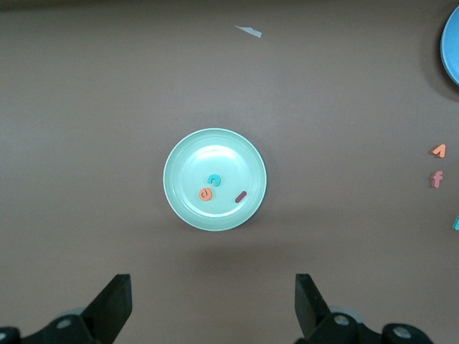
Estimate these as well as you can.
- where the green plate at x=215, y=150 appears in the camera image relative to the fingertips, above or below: above
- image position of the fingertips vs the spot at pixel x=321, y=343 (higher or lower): higher
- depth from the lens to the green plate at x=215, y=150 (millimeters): 545
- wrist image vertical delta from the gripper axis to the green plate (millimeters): 76 up
